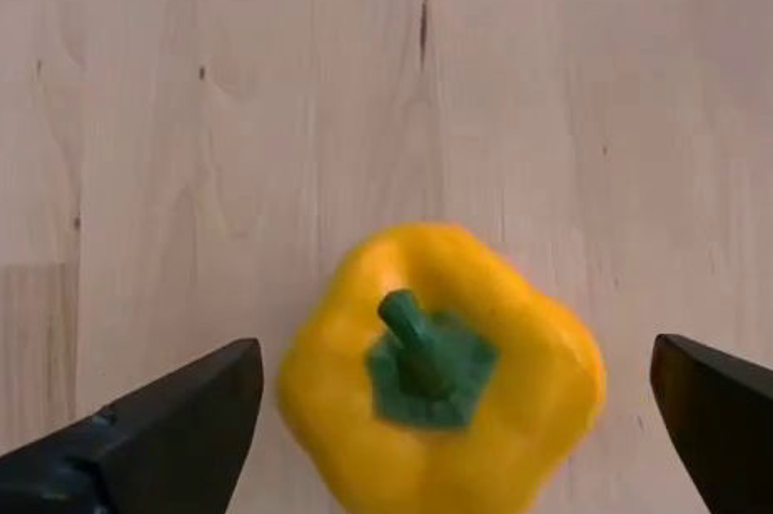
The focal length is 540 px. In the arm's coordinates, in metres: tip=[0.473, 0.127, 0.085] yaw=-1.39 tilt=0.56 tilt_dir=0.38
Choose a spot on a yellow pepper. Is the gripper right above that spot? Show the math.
Yellow pepper: pixel (439, 384)
Spot straight below the gripper: (451, 369)
Offset right in the image ≈ -0.003 m
Offset up in the image ≈ -0.003 m
Image right, in the arm's axes = (cos(yaw), sin(yaw)) = (cos(-1.39), sin(-1.39)) = (0.180, -0.984)
Image up, in the arm's axes = (-sin(yaw), cos(yaw)) = (0.984, 0.180)
Move = offset right × image right + offset up × image up = -0.003 × (0.180, -0.984) + (-0.003) × (0.984, 0.180) = (-0.003, 0.002) m
New position = tip + move = (0.473, 0.127) + (-0.003, 0.002) = (0.470, 0.129) m
Length of the move = √((-0.003)² + 0.002²) = 0.004 m
Lined up (within 0.02 m)? 0.004 < 0.02, so yes
